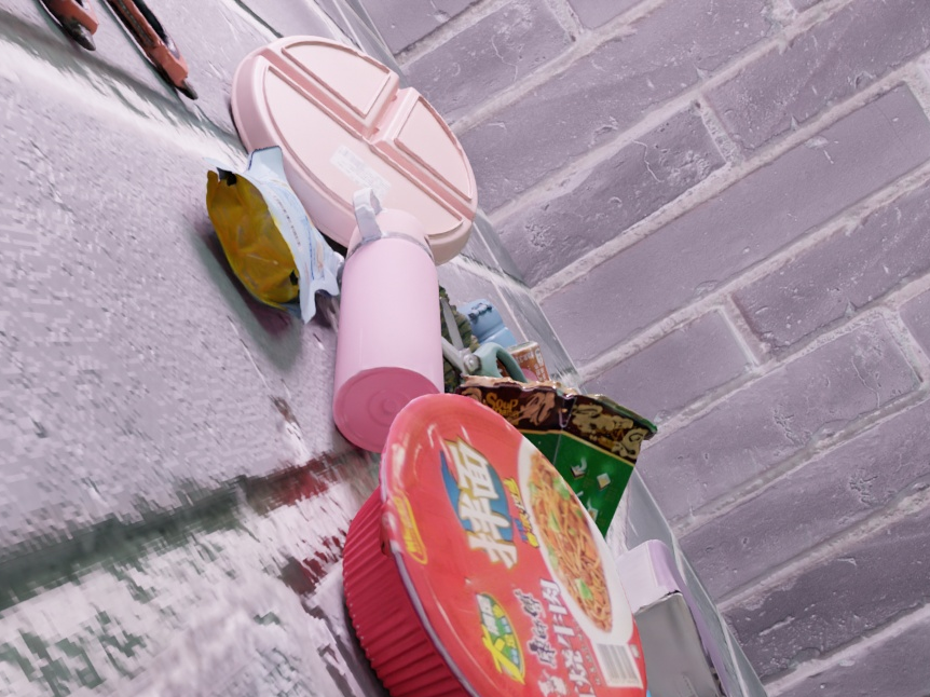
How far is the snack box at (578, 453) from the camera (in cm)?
69.7
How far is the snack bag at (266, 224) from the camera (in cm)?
62.9
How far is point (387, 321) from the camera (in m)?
0.602
